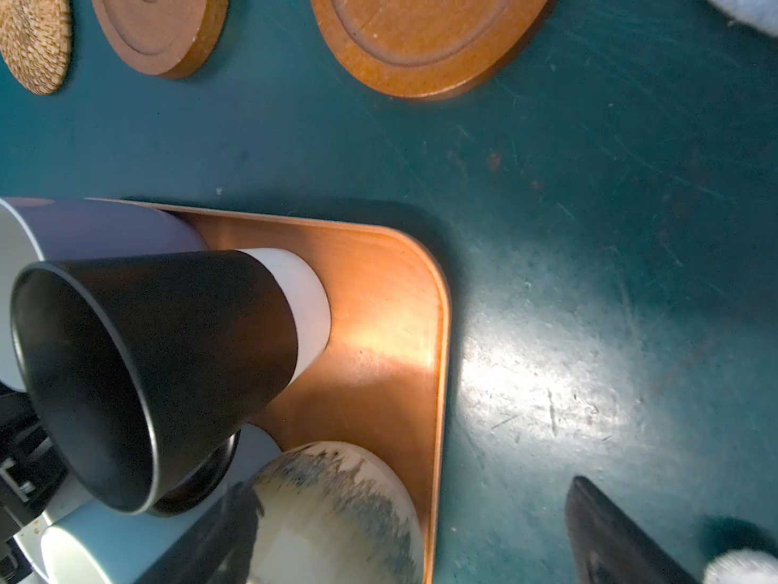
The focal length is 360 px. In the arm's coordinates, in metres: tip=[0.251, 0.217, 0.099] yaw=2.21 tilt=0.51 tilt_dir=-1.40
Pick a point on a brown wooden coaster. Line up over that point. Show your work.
Brown wooden coaster: at (416, 47)
Where the gripper would land: (480, 367)
Offset right in the image ≈ -0.030 m
Offset up in the image ≈ 0.127 m
Image right, in the arm's axes = (cos(yaw), sin(yaw)) = (cos(2.21), sin(2.21)) = (-0.597, 0.803)
Image up, in the arm's axes = (-sin(yaw), cos(yaw)) = (-0.803, -0.597)
Move = offset right · image right + offset up · image up = -0.030 · (-0.597, 0.803) + 0.127 · (-0.803, -0.597) = (-0.084, -0.100) m
New position = tip + move = (0.251, 0.217) + (-0.084, -0.100) = (0.167, 0.117) m
Distance to move = √((-0.084)² + (-0.100)²) = 0.131 m
Lined up before moving (within 0.02 m)? 0.131 ≥ 0.02, so no
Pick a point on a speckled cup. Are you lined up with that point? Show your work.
Speckled cup: at (338, 561)
Where the gripper would land: (480, 367)
Offset right in the image ≈ -0.034 m
Offset up in the image ≈ -0.051 m
Image right, in the arm's axes = (cos(yaw), sin(yaw)) = (cos(2.21), sin(2.21)) = (-0.597, 0.803)
Image up, in the arm's axes = (-sin(yaw), cos(yaw)) = (-0.803, -0.597)
Move = offset right · image right + offset up · image up = -0.034 · (-0.597, 0.803) + (-0.051) · (-0.803, -0.597) = (0.061, 0.003) m
New position = tip + move = (0.251, 0.217) + (0.061, 0.003) = (0.312, 0.220) m
Distance to move = √(0.061² + 0.003²) = 0.061 m
Lined up (within 0.02 m)? 0.061 ≥ 0.02, so no
